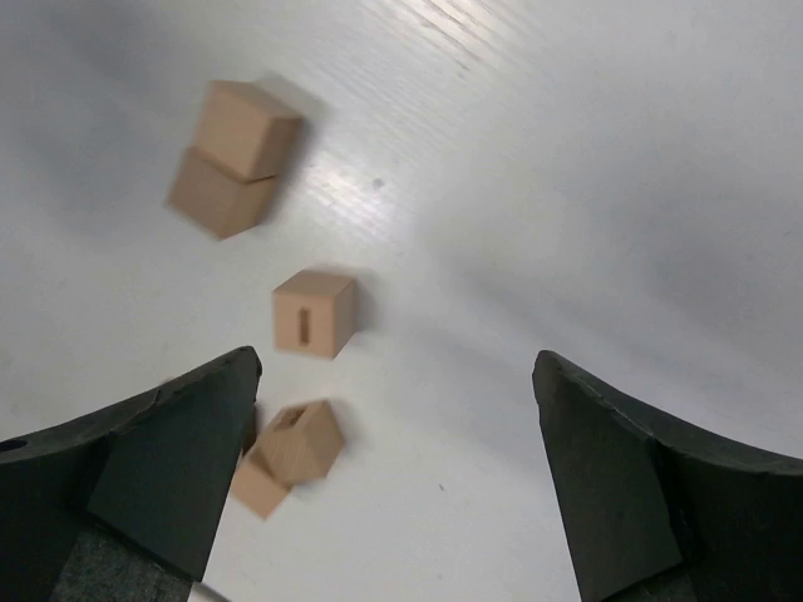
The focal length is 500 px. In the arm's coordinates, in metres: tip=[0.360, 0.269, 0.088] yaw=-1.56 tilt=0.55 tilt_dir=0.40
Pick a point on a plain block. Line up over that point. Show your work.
Plain block: pixel (227, 206)
Where the gripper would land: (442, 276)
Error right in the image: about -0.084 m
Error up in the image: about 0.034 m
Image right, in the arm's axes = (cos(yaw), sin(yaw)) = (cos(-1.56), sin(-1.56)) = (0.011, -1.000)
Image up, in the arm's axes = (-sin(yaw), cos(yaw)) = (1.000, 0.011)
Move = error right * image right + error up * image up = -0.084 * (0.011, -1.000) + 0.034 * (1.000, 0.011) = (0.033, 0.084) m
Goal = tip + move = (0.360, 0.269) + (0.033, 0.084) = (0.393, 0.353) m
Distance to move = sqrt(0.033^2 + 0.084^2) = 0.090 m
Lined up to begin with (within 0.02 m)? 0.090 >= 0.02, so no
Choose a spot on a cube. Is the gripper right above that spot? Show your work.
Cube: pixel (314, 304)
Where the gripper would land: (442, 276)
Error right in the image: about -0.050 m
Error up in the image: about -0.006 m
Image right, in the arm's axes = (cos(yaw), sin(yaw)) = (cos(-1.56), sin(-1.56)) = (0.011, -1.000)
Image up, in the arm's axes = (-sin(yaw), cos(yaw)) = (1.000, 0.011)
Move = error right * image right + error up * image up = -0.050 * (0.011, -1.000) + (-0.006) * (1.000, 0.011) = (-0.007, 0.050) m
Goal = tip + move = (0.360, 0.269) + (-0.007, 0.050) = (0.353, 0.319) m
Distance to move = sqrt((-0.007)^2 + 0.050^2) = 0.050 m
Lined up (within 0.02 m)? 0.050 >= 0.02, so no
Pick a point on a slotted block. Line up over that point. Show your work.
Slotted block: pixel (299, 444)
Where the gripper would land: (442, 276)
Error right in the image: about -0.065 m
Error up in the image: about -0.082 m
Image right, in the arm's axes = (cos(yaw), sin(yaw)) = (cos(-1.56), sin(-1.56)) = (0.011, -1.000)
Image up, in the arm's axes = (-sin(yaw), cos(yaw)) = (1.000, 0.011)
Move = error right * image right + error up * image up = -0.065 * (0.011, -1.000) + (-0.082) * (1.000, 0.011) = (-0.083, 0.064) m
Goal = tip + move = (0.360, 0.269) + (-0.083, 0.064) = (0.277, 0.333) m
Distance to move = sqrt((-0.083)^2 + 0.064^2) = 0.105 m
Lined up to begin with (within 0.02 m)? 0.105 >= 0.02, so no
